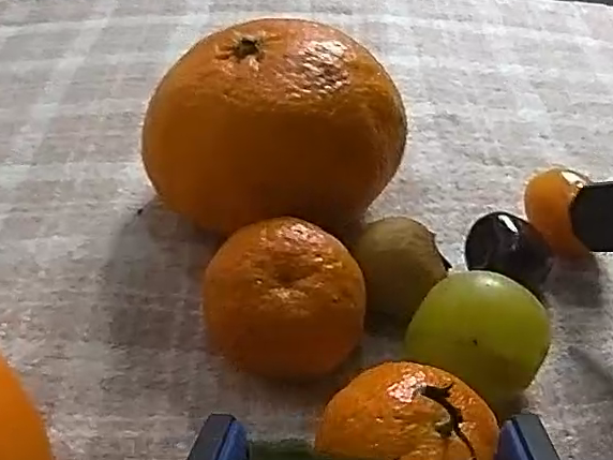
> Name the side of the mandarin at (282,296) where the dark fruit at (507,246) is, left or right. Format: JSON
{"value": "right"}
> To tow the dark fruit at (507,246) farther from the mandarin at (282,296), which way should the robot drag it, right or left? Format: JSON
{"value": "right"}
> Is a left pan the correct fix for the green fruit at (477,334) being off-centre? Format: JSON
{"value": "no"}
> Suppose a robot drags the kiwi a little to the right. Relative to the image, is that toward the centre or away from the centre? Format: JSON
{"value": "away from the centre"}
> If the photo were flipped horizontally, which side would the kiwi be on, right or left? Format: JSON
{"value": "left"}
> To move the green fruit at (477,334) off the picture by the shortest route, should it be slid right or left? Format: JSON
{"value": "right"}
